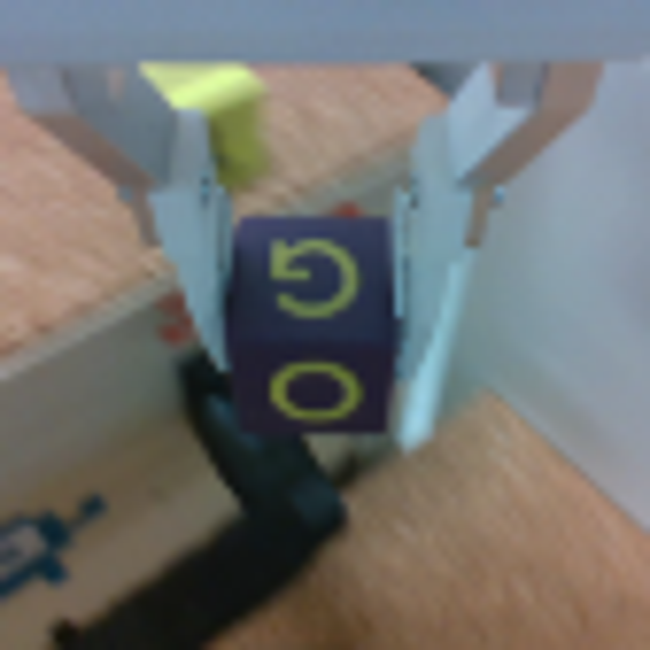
Checking: how far is the purple block located at (x=321, y=282) from my camera right now in centimeters? Number only.
17
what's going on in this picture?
a robot gripper is holding a dark purple cube with yellow-green symbols on it, with a wood-look surface, a black object and something yellow-green in the background.
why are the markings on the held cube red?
they're not red, they're yellow-green
